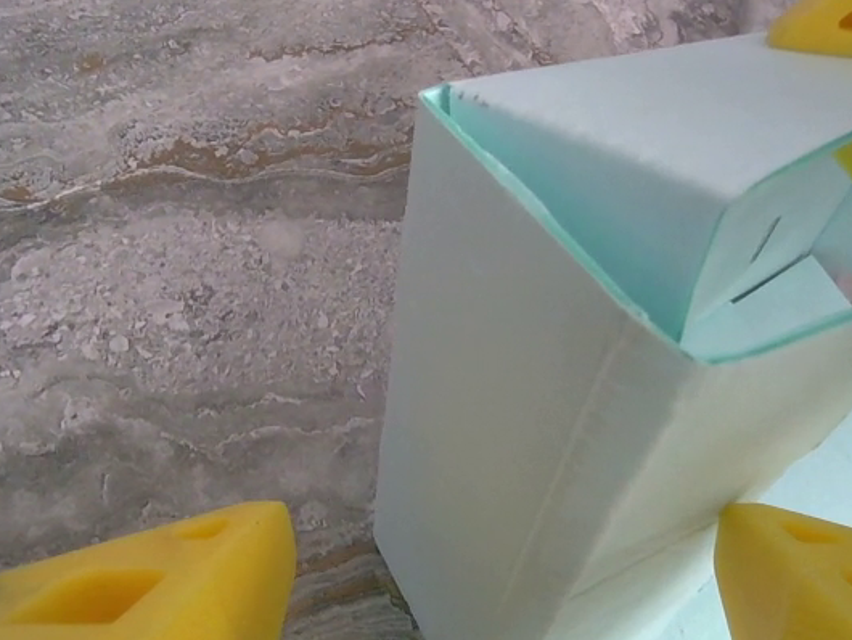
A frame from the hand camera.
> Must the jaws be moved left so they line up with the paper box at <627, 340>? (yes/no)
No
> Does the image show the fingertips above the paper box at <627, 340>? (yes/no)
No
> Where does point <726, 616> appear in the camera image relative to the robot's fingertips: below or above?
Below
